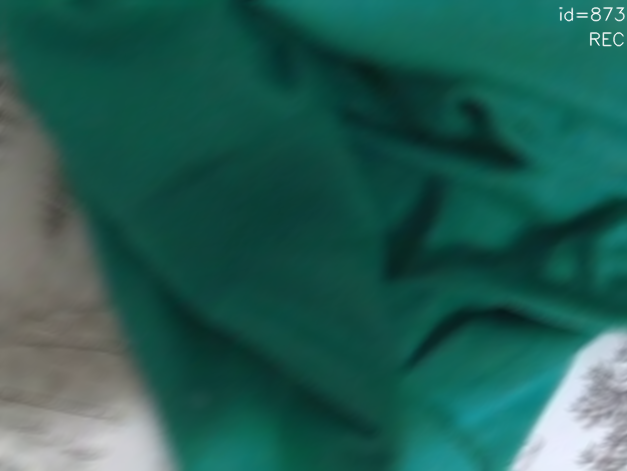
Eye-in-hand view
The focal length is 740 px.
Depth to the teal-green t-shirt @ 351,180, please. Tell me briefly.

The estimated depth of the teal-green t-shirt @ 351,180 from the camera is 141 millimetres.

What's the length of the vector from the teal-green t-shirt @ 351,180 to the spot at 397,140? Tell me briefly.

Measured point to point, the teal-green t-shirt @ 351,180 and the spot at 397,140 are 15 millimetres apart.

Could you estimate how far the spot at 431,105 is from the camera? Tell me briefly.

The camera is separated from the spot at 431,105 by 142 millimetres.

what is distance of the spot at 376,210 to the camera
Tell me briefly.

The spot at 376,210 has a depth from the camera of 151 millimetres.

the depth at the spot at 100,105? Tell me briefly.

Seen from the camera, the spot at 100,105 lies at a depth of 142 millimetres.

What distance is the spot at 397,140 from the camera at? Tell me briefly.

The estimated depth of the spot at 397,140 from the camera is 148 millimetres.

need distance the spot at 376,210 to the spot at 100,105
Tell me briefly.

The estimated distance from the spot at 100,105 to the spot at 376,210 is 57 millimetres.

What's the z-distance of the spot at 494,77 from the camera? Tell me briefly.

The camera sees the spot at 494,77 at a depth of 131 millimetres.

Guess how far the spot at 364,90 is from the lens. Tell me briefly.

The camera sees the spot at 364,90 at a depth of 148 millimetres.

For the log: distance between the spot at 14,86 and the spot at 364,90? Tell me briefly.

The spot at 14,86 and the spot at 364,90 are 71 millimetres apart.

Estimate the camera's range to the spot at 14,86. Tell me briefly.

Looking through the camera, the spot at 14,86 is about 152 millimetres away.

